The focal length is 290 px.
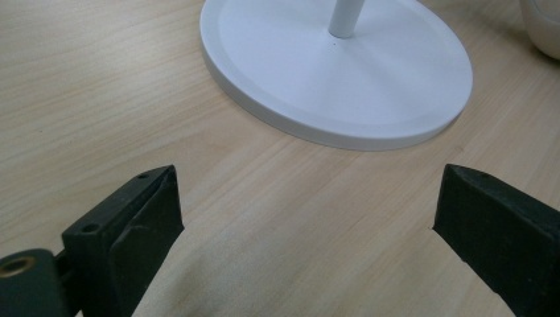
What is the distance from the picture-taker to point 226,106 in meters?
0.176

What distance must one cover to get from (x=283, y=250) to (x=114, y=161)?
3.79 inches

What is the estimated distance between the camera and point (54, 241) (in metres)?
0.121

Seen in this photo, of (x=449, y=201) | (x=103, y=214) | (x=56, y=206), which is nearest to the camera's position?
(x=103, y=214)

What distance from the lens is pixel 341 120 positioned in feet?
0.548

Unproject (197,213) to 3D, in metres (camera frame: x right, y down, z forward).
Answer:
(-0.039, 0.027, 0.137)

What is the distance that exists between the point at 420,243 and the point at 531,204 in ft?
0.283

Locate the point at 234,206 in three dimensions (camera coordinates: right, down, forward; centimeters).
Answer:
(-2.2, 2.4, 14.1)

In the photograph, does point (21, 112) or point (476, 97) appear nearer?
point (21, 112)

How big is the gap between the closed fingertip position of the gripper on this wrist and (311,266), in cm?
4.7

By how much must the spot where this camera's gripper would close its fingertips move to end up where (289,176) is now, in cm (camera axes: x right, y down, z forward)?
(-0.5, 0.3, 4.3)

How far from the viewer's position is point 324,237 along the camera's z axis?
0.458 ft

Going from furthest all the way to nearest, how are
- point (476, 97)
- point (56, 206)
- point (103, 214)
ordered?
point (476, 97) → point (56, 206) → point (103, 214)

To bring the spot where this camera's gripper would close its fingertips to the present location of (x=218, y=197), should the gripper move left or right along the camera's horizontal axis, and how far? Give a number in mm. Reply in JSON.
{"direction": "left", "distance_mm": 41}

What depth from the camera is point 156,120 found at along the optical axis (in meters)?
0.163

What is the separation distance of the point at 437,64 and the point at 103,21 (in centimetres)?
24.6

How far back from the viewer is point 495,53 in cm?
26.0

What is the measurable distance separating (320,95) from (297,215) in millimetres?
76

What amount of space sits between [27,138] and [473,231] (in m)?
0.197

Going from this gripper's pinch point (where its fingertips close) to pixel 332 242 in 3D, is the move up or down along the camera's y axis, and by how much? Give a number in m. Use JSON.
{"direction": "down", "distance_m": 0.034}

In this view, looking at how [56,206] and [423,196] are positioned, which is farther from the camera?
[423,196]

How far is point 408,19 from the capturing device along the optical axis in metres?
0.245

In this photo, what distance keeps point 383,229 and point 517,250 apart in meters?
0.084

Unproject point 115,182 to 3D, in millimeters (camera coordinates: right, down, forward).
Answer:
(-80, 12, 140)

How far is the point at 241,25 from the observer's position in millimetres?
204

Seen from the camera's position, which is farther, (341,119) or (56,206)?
(341,119)

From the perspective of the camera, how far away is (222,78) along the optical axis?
17.7 cm
